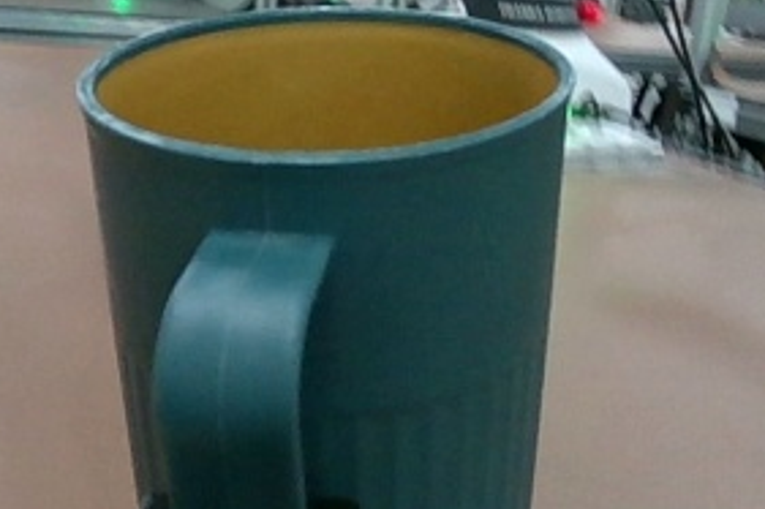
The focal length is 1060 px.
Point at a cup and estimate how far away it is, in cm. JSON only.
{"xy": [325, 186], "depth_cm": 13.4}
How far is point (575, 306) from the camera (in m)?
0.56
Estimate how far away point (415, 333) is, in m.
0.14
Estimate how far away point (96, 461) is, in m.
0.35
